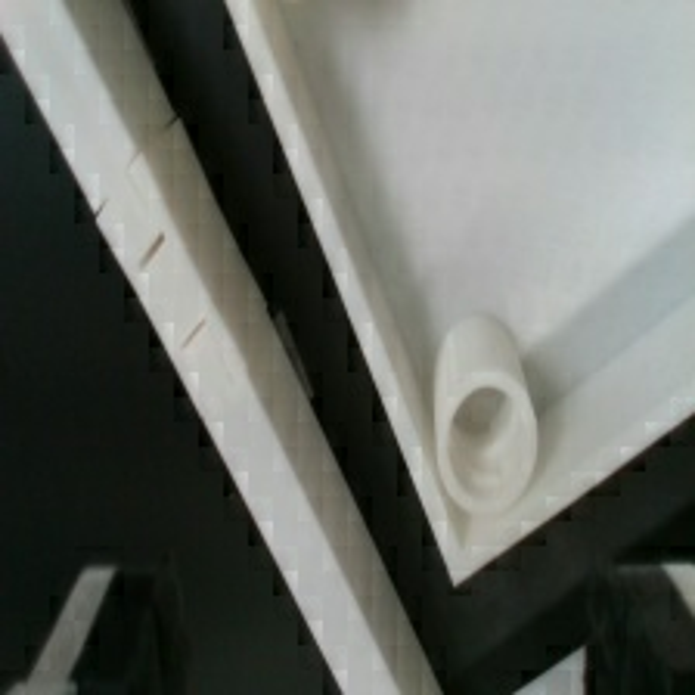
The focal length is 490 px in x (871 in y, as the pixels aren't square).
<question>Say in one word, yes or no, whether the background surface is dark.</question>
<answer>Yes</answer>
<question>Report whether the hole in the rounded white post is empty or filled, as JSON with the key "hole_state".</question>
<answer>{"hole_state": "empty"}</answer>
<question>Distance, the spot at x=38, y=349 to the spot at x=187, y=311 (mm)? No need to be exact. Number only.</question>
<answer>83</answer>
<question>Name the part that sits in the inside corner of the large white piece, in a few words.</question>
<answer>a hollow rounded white post</answer>
